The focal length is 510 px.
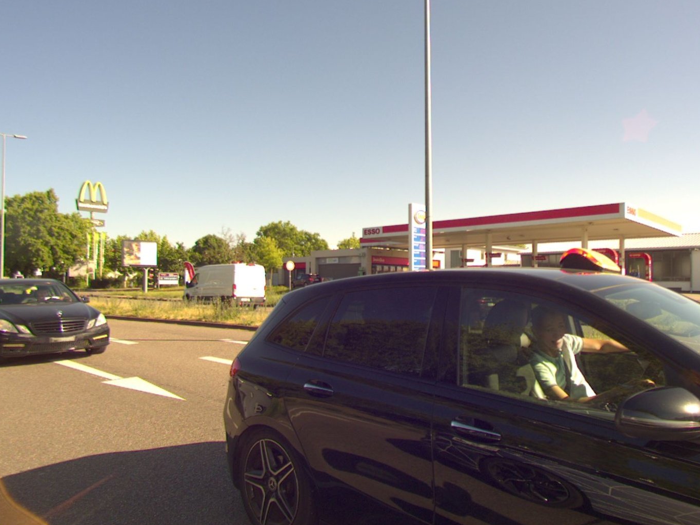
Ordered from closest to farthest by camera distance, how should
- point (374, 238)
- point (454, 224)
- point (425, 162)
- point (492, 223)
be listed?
point (425, 162) → point (492, 223) → point (454, 224) → point (374, 238)

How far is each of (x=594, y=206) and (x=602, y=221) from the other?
199 centimetres

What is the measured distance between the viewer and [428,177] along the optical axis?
1127 centimetres

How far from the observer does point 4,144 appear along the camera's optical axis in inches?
1313

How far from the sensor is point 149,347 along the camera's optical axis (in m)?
11.4

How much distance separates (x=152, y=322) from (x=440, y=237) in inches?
1244

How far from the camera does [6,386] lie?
24.5 feet

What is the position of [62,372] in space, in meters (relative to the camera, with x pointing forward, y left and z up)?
(8.40, 4.50, -1.70)

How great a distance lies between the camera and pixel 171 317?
1765cm

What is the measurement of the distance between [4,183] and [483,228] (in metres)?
32.0

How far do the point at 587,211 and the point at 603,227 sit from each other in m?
5.30

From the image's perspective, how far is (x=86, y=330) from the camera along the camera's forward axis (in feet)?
32.6

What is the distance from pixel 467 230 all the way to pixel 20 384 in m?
35.0

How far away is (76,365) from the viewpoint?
9.13 meters

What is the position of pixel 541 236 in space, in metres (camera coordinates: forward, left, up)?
(43.95, -16.94, 2.26)

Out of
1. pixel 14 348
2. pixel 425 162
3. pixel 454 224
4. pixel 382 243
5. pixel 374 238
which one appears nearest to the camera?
pixel 14 348

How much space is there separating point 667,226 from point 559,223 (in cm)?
1174

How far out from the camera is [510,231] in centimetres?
4023

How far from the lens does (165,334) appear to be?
1408 cm

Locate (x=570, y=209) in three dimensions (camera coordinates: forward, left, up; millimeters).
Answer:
(33611, -14906, 3513)

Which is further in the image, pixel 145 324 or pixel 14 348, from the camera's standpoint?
pixel 145 324

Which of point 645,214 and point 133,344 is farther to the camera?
point 645,214

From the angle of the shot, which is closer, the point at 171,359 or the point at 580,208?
the point at 171,359
